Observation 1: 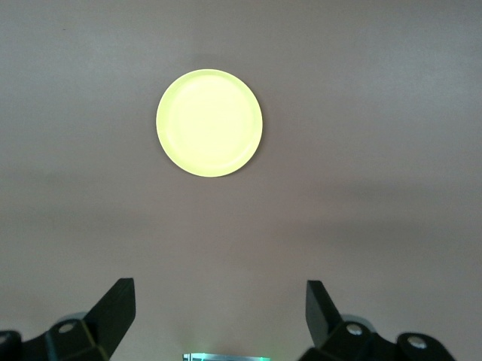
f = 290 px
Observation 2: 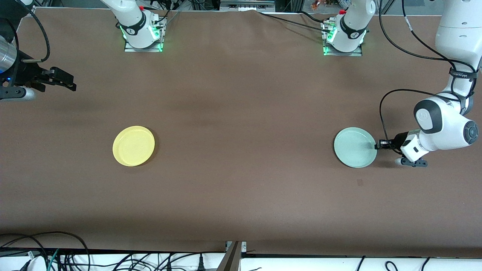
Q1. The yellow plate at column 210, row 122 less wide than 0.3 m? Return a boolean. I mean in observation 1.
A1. True

